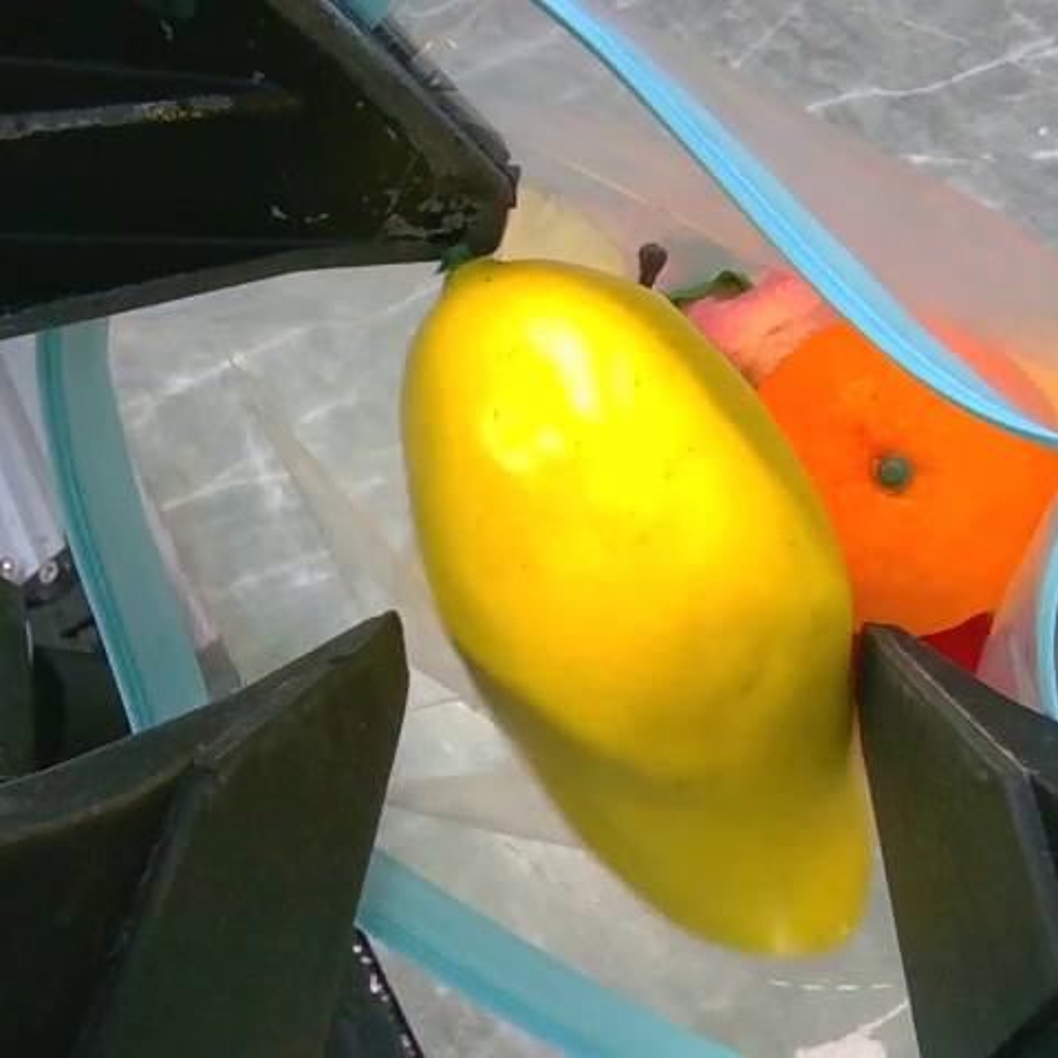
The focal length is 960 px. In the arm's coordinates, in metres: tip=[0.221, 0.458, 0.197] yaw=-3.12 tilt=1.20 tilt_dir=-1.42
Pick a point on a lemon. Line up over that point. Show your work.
Lemon: at (600, 463)
Spot straight below the gripper: (632, 644)
Gap right in the picture ≈ 0.007 m, after correcting for the viewing angle (in raw pixels, the point is left of the landing spot)
Gap up in the picture ≈ 0.018 m
Picture right, in the arm's axes = (cos(yaw), sin(yaw)) = (cos(-3.12), sin(-3.12)) = (-1.000, -0.022)
Picture up, in the arm's axes = (-sin(yaw), cos(yaw)) = (0.022, -1.000)
Move = gap right · picture right + gap up · picture up = 0.007 · (-1.000, -0.022) + 0.018 · (0.022, -1.000) = (-0.007, -0.018) m
New position = tip + move = (0.221, 0.458) + (-0.007, -0.018) = (0.214, 0.440) m
Length of the move = √((-0.007)² + (-0.018)²) = 0.019 m
Lined up before moving (within 0.02 m)? 0.019 < 0.02, so yes
